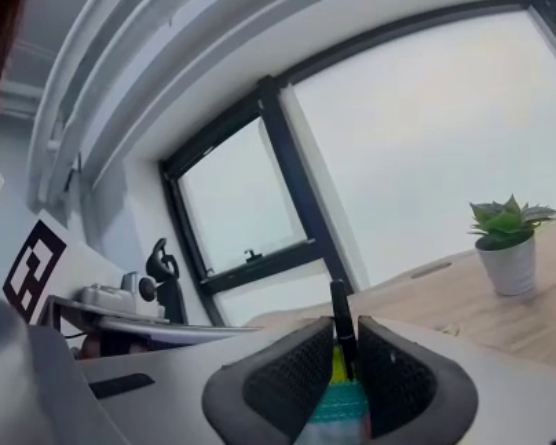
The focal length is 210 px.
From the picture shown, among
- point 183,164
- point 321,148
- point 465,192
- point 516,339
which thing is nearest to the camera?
point 516,339

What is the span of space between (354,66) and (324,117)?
309 millimetres

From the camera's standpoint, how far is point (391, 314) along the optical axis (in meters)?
0.379

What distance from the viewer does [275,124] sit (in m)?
0.950

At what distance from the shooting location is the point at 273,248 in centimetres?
113.0

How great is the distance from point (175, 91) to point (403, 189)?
1202 mm

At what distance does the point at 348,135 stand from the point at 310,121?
21.3cm

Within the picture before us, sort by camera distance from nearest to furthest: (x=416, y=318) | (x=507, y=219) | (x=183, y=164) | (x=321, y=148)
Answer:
(x=507, y=219) → (x=416, y=318) → (x=321, y=148) → (x=183, y=164)

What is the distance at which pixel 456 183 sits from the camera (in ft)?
2.184

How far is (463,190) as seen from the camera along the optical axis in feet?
2.140

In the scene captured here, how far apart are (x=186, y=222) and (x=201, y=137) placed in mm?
543

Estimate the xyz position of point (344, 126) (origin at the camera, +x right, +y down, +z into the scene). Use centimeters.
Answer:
(29.6, -46.1, 88.9)

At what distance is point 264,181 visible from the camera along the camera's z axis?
110.0 cm

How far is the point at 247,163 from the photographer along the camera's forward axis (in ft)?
3.738

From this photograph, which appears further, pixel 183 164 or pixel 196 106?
pixel 183 164

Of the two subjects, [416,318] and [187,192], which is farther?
[187,192]

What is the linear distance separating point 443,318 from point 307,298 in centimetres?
81.2

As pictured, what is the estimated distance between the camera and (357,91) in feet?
2.755

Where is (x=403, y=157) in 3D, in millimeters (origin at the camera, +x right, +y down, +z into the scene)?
(539, -292, 771)

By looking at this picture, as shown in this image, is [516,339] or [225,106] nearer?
[516,339]

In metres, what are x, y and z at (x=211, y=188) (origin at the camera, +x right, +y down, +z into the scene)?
(-0.409, -0.205, 1.289)

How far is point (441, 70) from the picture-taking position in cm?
62.9
